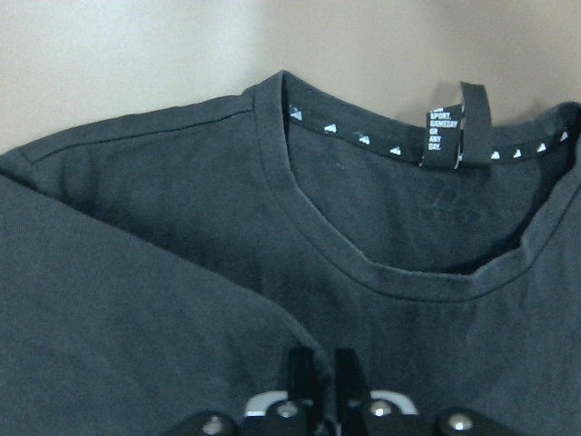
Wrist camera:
Please tell me the depth of the spot at pixel (157,269) as seen from the camera.
[A] 0.21 metres [B] 0.11 metres
[A] 0.21 metres
the depth at the spot at pixel (489,51)?
[A] 0.14 metres [B] 0.58 metres [C] 0.28 metres
[C] 0.28 metres
Which is closer: the spot at pixel (123,209), the spot at pixel (350,60)?
[A] the spot at pixel (350,60) [B] the spot at pixel (123,209)
[B] the spot at pixel (123,209)
